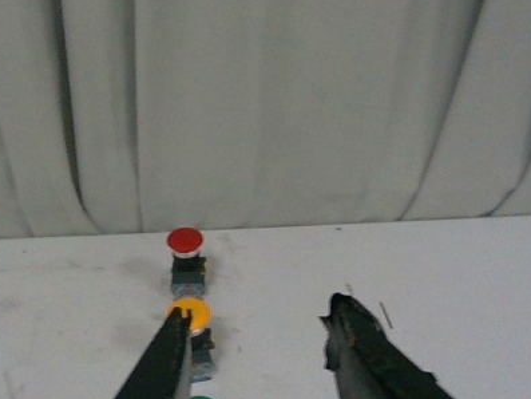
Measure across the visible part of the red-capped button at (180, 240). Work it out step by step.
Physical size ≈ 3.6 cm
Edge pixels: (167, 240), (202, 240)
Size in the image = 202 − 167 = 35 px
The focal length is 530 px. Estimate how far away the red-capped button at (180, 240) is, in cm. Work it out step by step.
Distance = focal length × physical size ÷ size in the image = 530 × 3.6 ÷ 35 = 54.5 cm
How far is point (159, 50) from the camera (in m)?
0.529
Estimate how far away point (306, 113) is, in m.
0.580
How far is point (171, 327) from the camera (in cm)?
9.0
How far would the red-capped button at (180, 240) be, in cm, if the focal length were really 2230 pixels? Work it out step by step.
Distance = focal length × physical size ÷ size in the image = 2230 × 3.6 ÷ 35 = 229.4 cm
